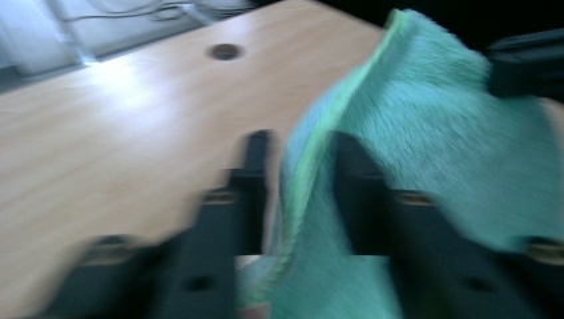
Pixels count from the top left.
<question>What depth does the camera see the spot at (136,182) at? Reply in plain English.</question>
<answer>The spot at (136,182) appears at a camera distance of 10.3 inches.</answer>
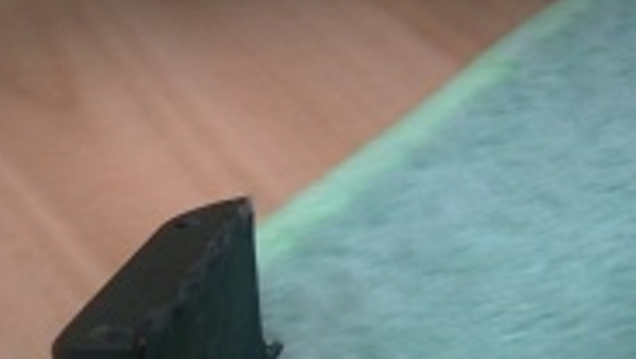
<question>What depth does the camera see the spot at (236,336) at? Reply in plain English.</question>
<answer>The spot at (236,336) appears at a camera distance of 3.3 inches.</answer>
